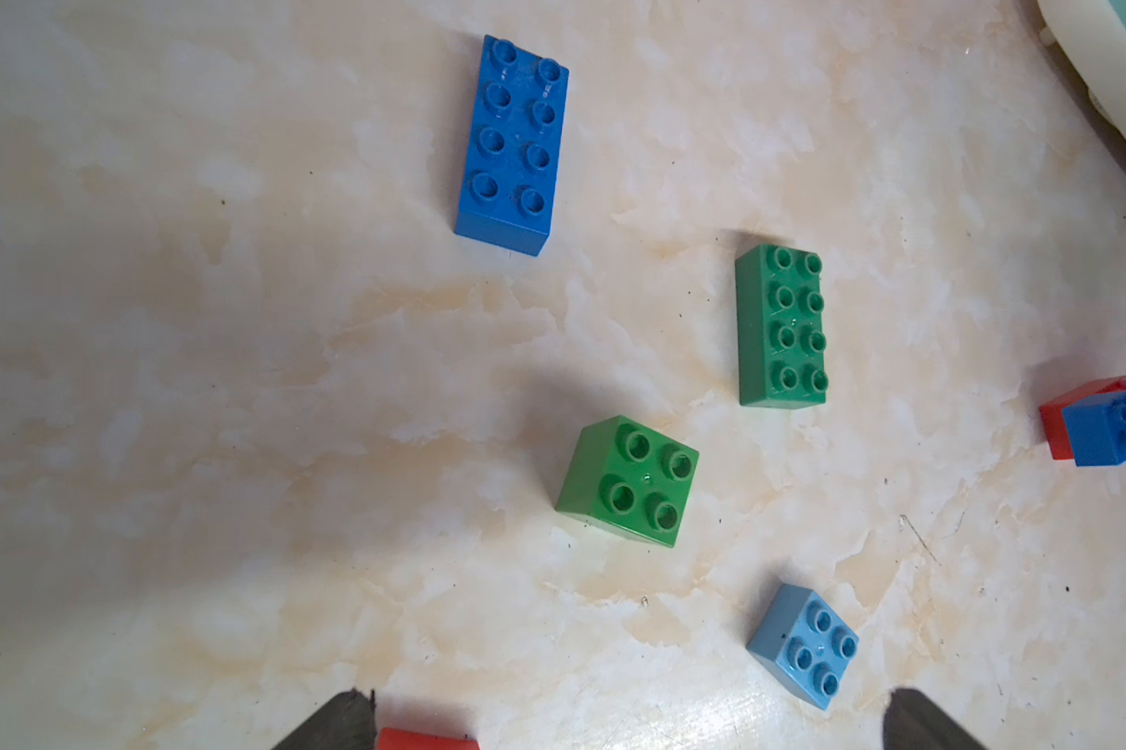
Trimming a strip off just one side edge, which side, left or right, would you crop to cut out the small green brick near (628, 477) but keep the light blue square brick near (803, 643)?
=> Left.
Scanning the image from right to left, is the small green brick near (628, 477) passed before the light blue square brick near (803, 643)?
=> No.
